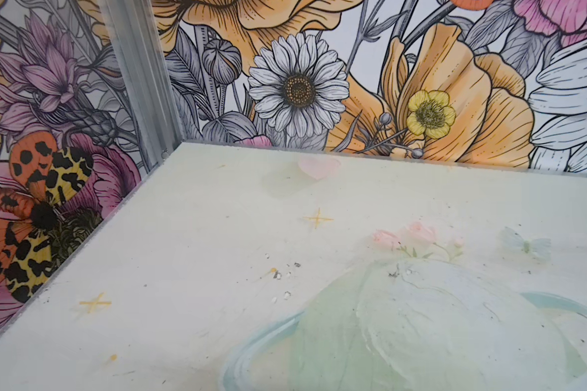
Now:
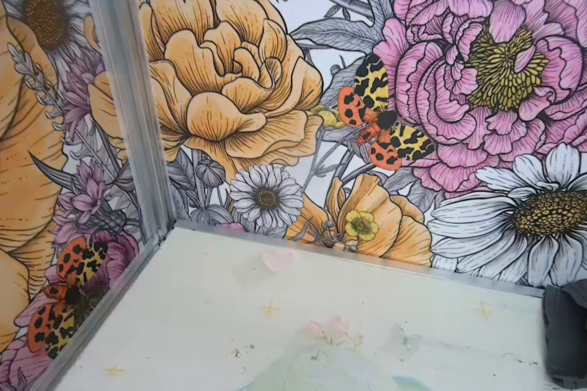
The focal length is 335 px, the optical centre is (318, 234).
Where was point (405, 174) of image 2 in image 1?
[500, 13]
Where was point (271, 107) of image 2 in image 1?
out of view
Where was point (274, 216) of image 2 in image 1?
[309, 118]
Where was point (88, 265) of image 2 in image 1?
[64, 177]
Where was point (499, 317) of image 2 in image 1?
out of view
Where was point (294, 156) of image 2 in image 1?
[334, 12]
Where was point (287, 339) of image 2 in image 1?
[348, 253]
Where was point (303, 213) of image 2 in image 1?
[349, 108]
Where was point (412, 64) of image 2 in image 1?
out of view
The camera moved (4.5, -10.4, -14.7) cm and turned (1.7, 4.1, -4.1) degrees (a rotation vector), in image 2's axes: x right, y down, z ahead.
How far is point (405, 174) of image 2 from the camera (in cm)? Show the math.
Match in image 1: (500, 13)
Lens distortion: small, but non-square pixels can throw off triangulation
Depth by eye: about 51.2 cm
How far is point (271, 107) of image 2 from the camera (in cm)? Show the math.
Match in image 1: out of view, so can't triangulate
Depth by eye: about 48.6 cm
